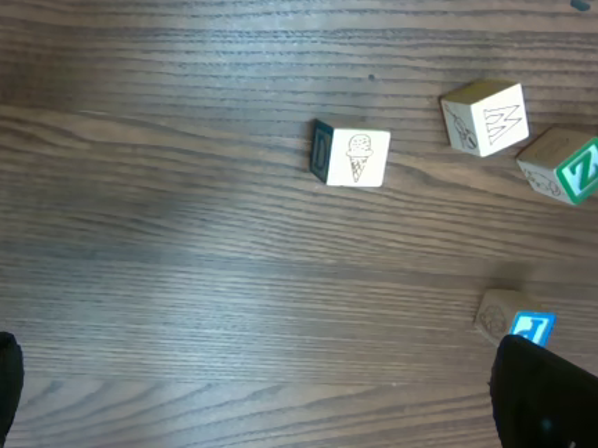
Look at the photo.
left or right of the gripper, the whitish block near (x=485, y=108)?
right
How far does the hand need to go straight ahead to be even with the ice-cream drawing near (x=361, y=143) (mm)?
142 millimetres
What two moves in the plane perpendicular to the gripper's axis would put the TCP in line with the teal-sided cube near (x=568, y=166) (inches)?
7.0 inches to the right, then 0.8 inches down
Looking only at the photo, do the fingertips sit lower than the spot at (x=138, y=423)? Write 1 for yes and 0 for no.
0
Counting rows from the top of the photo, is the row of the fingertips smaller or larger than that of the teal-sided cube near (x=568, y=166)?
larger
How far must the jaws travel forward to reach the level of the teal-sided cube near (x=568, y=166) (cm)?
16.1 centimetres
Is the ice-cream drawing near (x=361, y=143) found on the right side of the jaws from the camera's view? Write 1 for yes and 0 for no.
1
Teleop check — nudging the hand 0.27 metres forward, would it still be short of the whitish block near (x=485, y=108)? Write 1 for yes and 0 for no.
0
